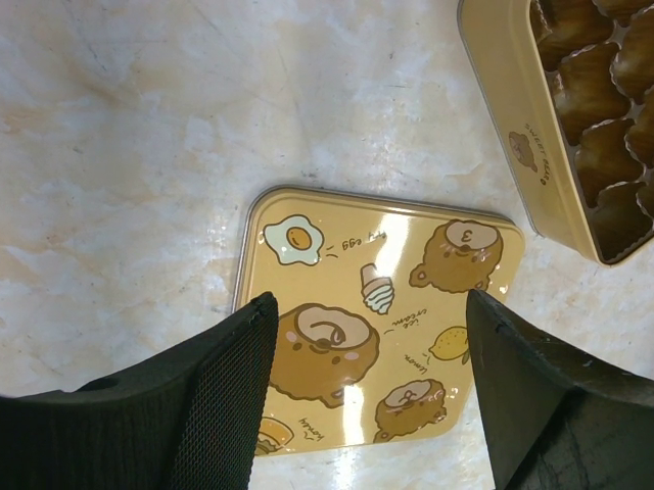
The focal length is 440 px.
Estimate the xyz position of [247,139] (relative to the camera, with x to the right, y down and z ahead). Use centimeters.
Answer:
(-4.0, -5.5, 23.3)

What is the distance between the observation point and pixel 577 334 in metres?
0.360

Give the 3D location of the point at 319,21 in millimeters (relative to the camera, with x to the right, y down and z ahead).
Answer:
(-3, -111, 220)

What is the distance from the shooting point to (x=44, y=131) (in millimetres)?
211

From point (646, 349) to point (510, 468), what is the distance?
0.400m

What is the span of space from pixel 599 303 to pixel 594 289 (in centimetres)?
1.8

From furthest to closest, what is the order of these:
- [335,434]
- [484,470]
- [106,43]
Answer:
[484,470]
[335,434]
[106,43]

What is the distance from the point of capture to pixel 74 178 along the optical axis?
221mm

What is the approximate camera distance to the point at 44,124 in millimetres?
209

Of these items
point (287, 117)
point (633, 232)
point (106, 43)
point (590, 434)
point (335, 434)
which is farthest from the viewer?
point (335, 434)

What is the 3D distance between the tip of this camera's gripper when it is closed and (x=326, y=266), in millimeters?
111

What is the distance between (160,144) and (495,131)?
19.2 cm

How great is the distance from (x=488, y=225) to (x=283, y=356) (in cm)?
15.3

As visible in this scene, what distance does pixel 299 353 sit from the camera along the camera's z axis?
0.907 ft

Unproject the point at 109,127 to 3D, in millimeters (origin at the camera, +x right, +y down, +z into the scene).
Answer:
(-101, -55, 216)

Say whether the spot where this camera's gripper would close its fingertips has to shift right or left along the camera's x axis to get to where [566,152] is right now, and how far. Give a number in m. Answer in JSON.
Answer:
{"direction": "right", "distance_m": 0.110}

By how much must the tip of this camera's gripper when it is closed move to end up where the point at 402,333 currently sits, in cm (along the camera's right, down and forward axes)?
(3.5, 4.0, 14.3)

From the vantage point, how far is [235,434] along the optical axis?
0.102 meters

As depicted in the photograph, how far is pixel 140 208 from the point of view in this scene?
0.233 metres

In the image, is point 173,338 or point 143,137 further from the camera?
point 173,338

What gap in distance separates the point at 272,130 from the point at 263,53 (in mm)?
37

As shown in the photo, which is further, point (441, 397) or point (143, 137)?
point (441, 397)

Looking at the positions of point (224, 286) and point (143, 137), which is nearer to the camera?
point (143, 137)

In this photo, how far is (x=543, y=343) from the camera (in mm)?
95

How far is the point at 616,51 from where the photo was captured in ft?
0.680

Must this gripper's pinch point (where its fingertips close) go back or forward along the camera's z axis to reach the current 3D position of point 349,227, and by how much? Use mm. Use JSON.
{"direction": "forward", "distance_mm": 104}

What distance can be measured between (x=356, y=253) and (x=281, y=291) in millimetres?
48
